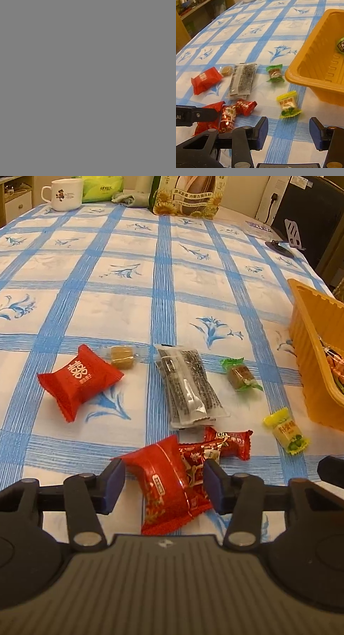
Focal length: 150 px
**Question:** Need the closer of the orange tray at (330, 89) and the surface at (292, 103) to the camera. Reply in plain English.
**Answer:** Comparing the orange tray at (330, 89) and the surface at (292, 103), the smaller distance from the camera belongs to the orange tray at (330, 89).

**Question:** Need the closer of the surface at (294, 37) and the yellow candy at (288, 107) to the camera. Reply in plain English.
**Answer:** Comparing the surface at (294, 37) and the yellow candy at (288, 107), the smaller distance from the camera belongs to the yellow candy at (288, 107).

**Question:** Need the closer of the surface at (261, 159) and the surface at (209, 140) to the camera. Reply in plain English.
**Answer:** Comparing the surface at (261, 159) and the surface at (209, 140), the smaller distance from the camera belongs to the surface at (209, 140).

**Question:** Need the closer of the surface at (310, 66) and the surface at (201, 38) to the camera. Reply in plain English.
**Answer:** Comparing the surface at (310, 66) and the surface at (201, 38), the smaller distance from the camera belongs to the surface at (310, 66).

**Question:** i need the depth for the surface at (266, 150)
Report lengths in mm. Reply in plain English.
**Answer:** Looking through the camera, the surface at (266, 150) is about 194 millimetres away.

